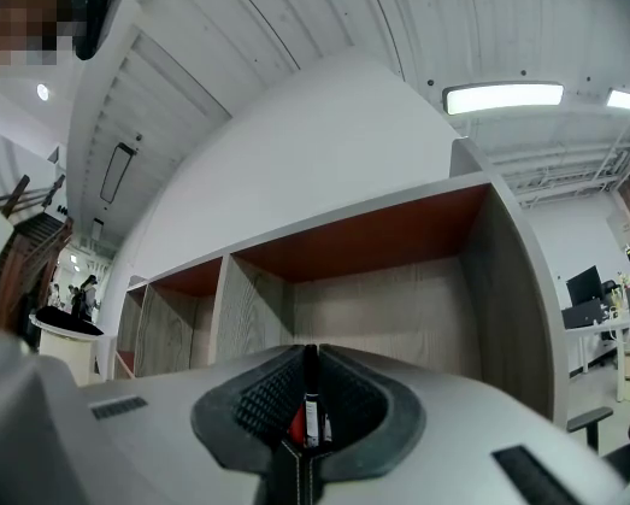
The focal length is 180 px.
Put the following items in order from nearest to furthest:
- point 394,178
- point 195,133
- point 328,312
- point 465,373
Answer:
point 465,373
point 328,312
point 394,178
point 195,133

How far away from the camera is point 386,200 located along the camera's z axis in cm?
12.7

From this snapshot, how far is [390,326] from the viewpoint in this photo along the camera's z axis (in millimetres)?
205

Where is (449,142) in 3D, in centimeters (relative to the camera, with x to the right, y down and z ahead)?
(24.3, -19.8, 25.6)

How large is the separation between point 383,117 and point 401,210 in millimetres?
388

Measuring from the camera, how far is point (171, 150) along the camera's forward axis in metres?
1.55

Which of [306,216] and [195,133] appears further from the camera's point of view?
[195,133]

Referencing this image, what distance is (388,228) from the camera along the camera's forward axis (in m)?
0.15

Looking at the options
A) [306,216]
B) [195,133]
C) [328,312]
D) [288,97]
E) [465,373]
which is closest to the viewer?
[465,373]

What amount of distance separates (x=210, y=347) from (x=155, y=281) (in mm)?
284

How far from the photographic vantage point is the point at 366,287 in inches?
9.39

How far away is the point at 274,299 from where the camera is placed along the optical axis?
0.790ft

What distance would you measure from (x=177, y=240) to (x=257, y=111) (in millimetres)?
879

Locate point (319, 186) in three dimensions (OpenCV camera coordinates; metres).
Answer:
(0.010, -0.136, 0.361)

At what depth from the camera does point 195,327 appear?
0.39 metres

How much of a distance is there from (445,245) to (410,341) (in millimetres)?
117

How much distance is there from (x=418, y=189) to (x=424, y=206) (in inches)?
0.56

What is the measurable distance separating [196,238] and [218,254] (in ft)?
1.53

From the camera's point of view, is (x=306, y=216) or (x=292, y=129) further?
(x=292, y=129)

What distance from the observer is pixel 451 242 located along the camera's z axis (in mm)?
170

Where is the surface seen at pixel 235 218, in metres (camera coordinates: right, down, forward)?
(-0.218, -0.093, 0.473)

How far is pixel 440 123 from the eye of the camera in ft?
0.92
